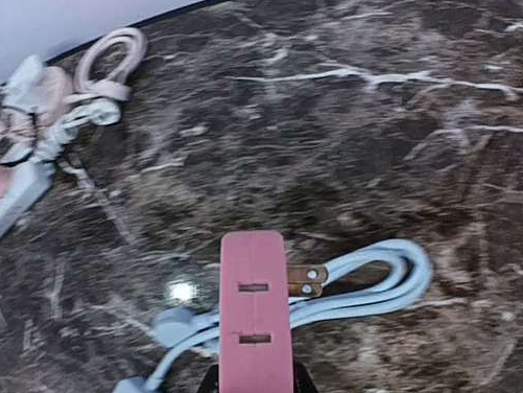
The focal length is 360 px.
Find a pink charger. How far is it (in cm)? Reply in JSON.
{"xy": [256, 378], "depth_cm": 7.7}
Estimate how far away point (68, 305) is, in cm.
33.4
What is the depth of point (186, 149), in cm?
33.7
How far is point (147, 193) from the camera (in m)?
0.338
